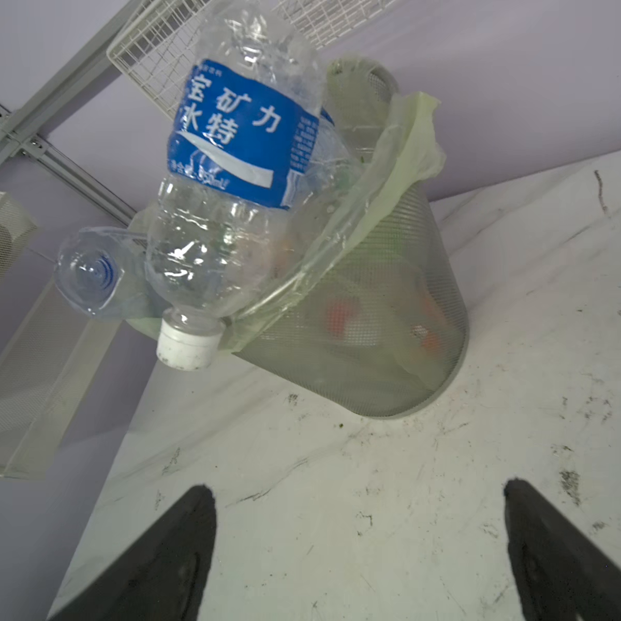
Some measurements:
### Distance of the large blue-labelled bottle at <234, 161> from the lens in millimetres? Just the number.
159

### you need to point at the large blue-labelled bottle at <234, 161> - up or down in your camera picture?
up

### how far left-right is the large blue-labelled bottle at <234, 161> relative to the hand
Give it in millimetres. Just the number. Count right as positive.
-53

